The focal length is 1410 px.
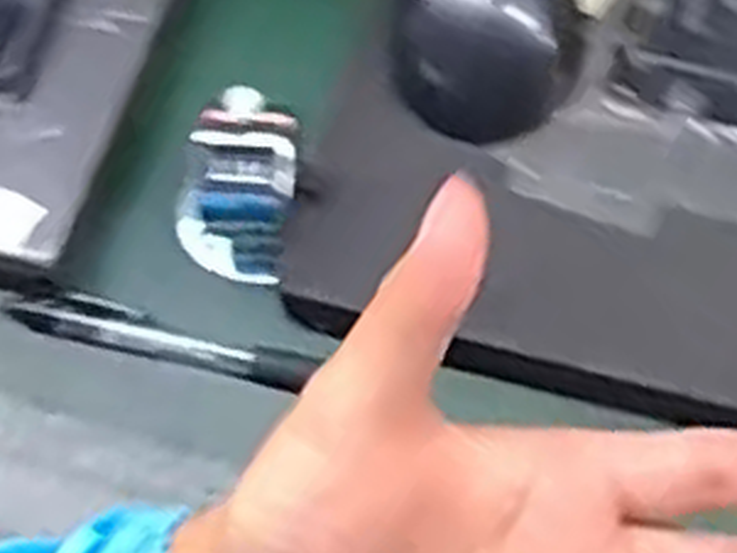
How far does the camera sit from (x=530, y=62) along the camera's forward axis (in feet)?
1.54

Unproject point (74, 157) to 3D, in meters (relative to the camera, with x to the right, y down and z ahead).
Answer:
(-0.099, -0.040, 0.477)

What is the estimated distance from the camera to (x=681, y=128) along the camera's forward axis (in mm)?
469

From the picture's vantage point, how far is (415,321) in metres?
0.32

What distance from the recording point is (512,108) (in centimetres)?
47.4

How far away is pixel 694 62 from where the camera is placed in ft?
1.57

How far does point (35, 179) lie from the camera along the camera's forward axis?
473 mm

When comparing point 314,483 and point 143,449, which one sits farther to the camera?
point 143,449

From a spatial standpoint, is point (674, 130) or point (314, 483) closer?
point (314, 483)

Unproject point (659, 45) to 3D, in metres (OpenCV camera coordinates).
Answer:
(0.101, -0.080, 0.482)

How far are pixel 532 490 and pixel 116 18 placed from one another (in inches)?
9.76

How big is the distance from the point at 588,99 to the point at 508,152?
1.33 inches

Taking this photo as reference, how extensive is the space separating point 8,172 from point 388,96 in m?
0.13

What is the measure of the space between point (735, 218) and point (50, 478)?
9.49 inches

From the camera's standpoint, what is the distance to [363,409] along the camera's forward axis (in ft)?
1.05

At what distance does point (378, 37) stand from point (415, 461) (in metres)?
0.20

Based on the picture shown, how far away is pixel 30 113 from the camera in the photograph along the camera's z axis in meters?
0.48

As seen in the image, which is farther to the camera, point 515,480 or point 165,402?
point 165,402

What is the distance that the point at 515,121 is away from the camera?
18.66 inches

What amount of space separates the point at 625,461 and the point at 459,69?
177mm

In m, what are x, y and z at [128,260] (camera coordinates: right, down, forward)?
(-0.083, -0.006, 0.494)
